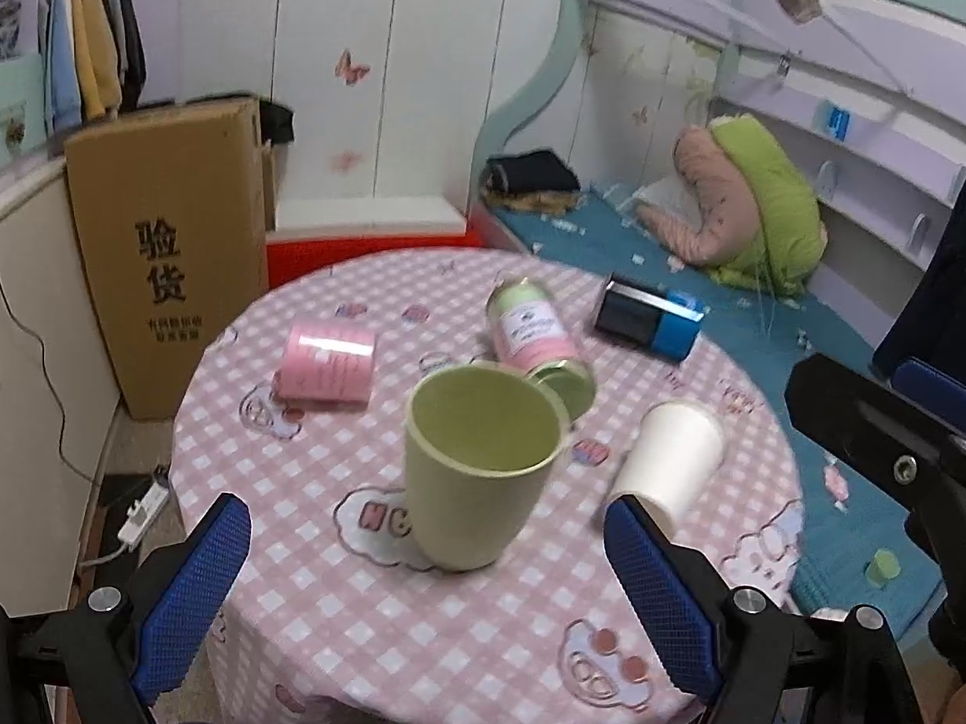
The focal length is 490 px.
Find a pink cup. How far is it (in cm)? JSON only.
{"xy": [328, 364], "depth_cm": 35.0}
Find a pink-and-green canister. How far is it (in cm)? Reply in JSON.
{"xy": [536, 340], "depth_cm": 36.4}
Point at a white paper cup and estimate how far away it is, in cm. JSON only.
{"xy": [666, 462], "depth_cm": 28.1}
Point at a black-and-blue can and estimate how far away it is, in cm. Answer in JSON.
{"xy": [647, 328], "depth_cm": 46.1}
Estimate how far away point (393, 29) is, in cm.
138.8
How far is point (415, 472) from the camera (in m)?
0.23
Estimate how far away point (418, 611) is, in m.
0.25
